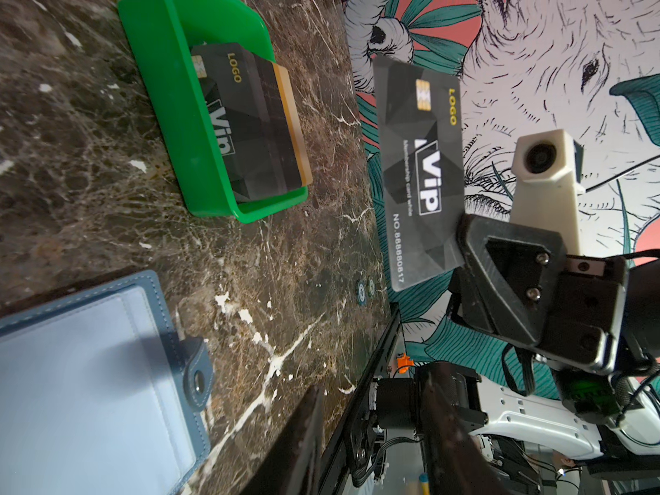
the green tray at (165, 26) horizontal side vs hand - left
the black card at (418, 95) lateral side relative to the gripper - right
Vertical direction from the gripper's centerline to the green tray in wrist view - up
